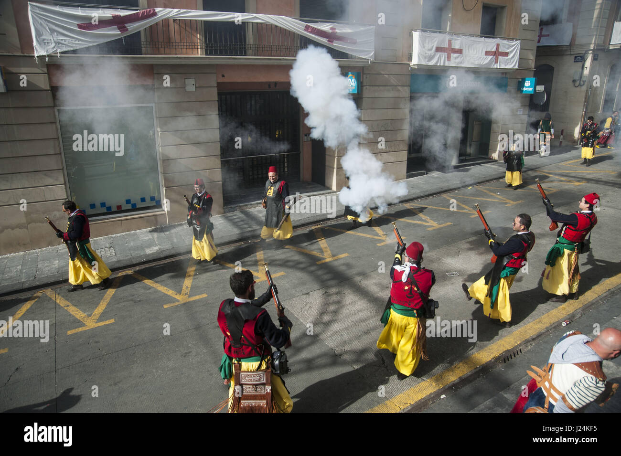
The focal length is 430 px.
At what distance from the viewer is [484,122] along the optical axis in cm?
1742

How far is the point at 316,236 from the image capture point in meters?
9.90

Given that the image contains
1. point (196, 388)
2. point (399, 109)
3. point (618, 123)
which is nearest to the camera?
point (196, 388)

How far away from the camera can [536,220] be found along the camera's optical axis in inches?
400

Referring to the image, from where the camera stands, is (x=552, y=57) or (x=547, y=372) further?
(x=552, y=57)

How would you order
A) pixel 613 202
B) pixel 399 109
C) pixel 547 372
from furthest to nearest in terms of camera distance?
pixel 399 109, pixel 613 202, pixel 547 372

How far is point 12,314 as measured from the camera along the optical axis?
6812 mm

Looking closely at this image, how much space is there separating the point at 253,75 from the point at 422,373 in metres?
8.69

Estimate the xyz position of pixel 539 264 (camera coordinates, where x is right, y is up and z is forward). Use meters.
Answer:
(4.14, -0.66, 7.86)

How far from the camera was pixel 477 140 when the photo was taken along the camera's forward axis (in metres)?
17.7

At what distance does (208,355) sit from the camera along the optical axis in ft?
18.1

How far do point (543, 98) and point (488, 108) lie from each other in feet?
8.81

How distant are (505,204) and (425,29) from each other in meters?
5.92

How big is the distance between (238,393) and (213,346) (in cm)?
214

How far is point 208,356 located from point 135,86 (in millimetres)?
7109

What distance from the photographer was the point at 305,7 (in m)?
12.0

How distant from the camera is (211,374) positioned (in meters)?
5.14

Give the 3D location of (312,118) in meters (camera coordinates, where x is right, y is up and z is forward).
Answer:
(0.04, 2.76, 10.93)

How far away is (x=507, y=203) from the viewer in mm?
11766

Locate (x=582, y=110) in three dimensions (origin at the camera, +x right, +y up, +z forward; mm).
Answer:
(12320, 5343, 19688)

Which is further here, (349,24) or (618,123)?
(618,123)

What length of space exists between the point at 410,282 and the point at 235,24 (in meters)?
9.07

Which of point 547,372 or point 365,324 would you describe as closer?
point 547,372
